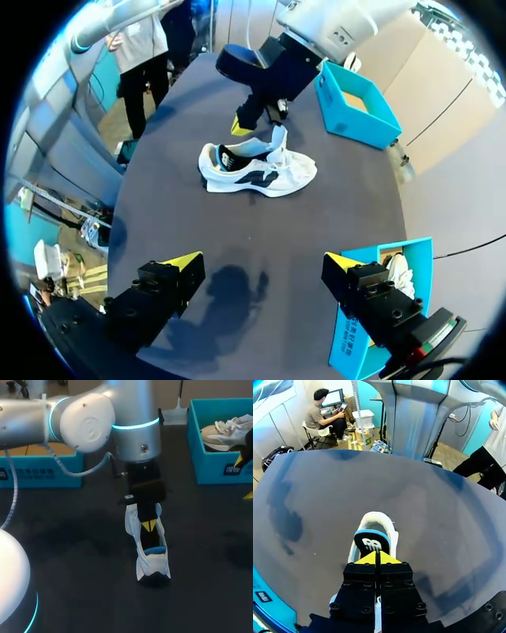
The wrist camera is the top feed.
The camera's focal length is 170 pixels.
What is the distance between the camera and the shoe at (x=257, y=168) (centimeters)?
approx. 34.0 centimeters

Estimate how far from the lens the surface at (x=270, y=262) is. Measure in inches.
approx. 14.3 inches

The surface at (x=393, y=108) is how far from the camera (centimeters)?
approx. 159.5 centimeters

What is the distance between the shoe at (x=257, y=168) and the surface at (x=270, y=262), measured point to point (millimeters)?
approx. 213 millimeters

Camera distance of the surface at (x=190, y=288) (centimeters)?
approx. 8.6 centimeters

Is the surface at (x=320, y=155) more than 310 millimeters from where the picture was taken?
yes

